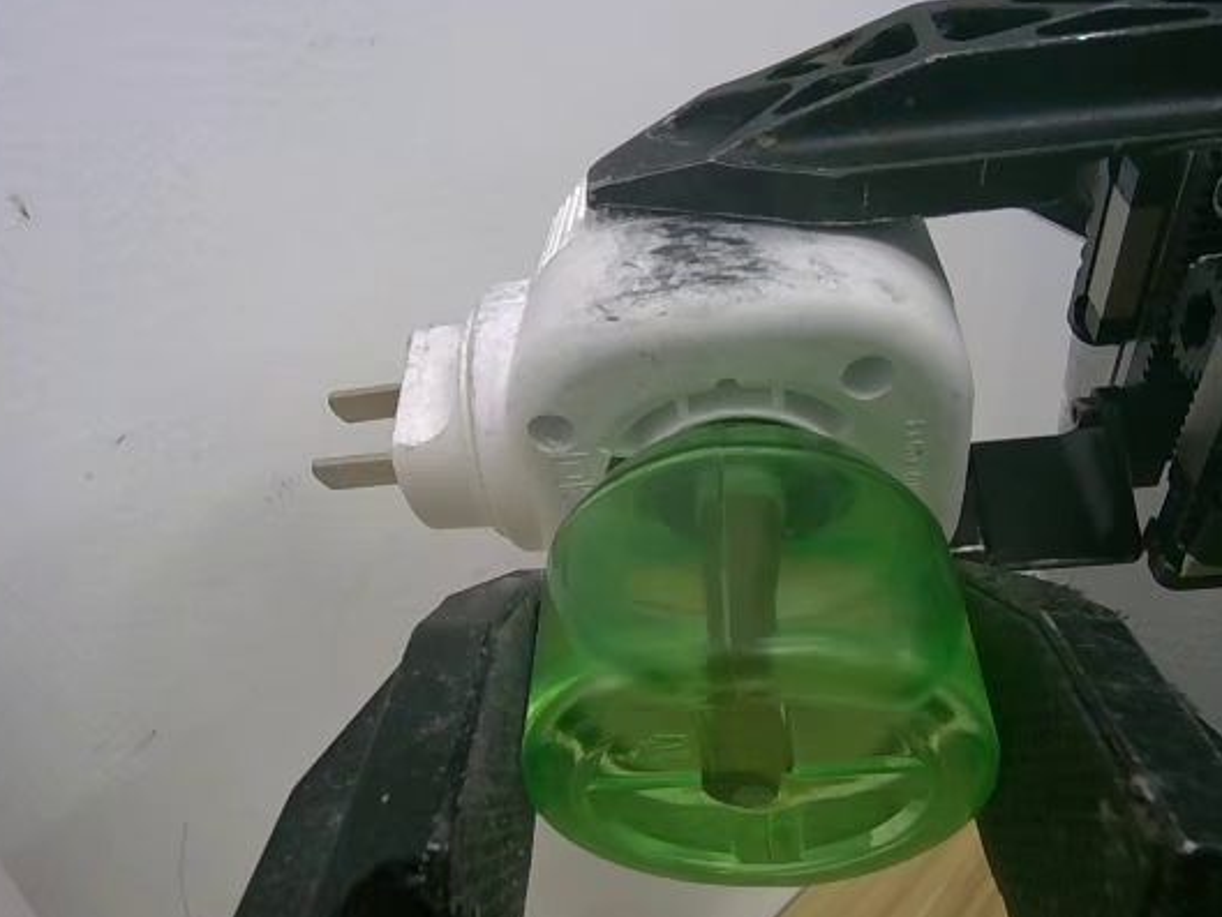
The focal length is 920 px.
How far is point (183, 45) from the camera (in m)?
0.179
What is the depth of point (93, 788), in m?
0.184
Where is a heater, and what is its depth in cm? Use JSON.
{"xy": [726, 340], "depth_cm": 8.6}
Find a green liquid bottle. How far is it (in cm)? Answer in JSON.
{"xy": [751, 645], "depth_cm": 7.5}
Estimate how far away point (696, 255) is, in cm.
9.2
